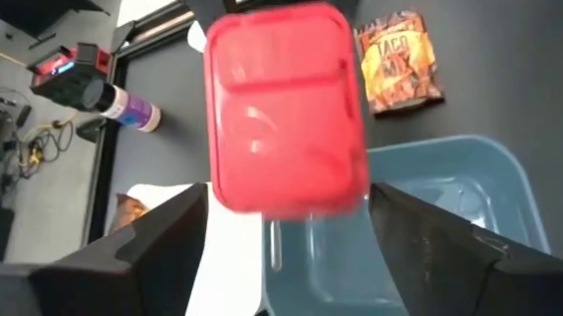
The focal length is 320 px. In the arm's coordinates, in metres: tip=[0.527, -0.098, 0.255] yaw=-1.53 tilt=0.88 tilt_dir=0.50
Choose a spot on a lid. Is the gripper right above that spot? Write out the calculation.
Lid: at (286, 107)
Going straight down, the gripper lands at: (290, 195)
Error right in the image ≈ 0.008 m
Error up in the image ≈ 0.023 m
Image right, in the arm's axes = (cos(yaw), sin(yaw)) = (cos(-1.53), sin(-1.53)) = (0.041, -0.999)
Image up, in the arm's axes = (-sin(yaw), cos(yaw)) = (0.999, 0.041)
Move = error right · image right + error up · image up = 0.008 · (0.041, -0.999) + 0.023 · (0.999, 0.041) = (0.023, -0.007) m
Goal = tip + move = (0.527, -0.098) + (0.023, -0.007) = (0.550, -0.105) m
Distance to move = √(0.023² + (-0.007)²) = 0.024 m
Lined up (within 0.02 m)? 0.024 ≥ 0.02, so no
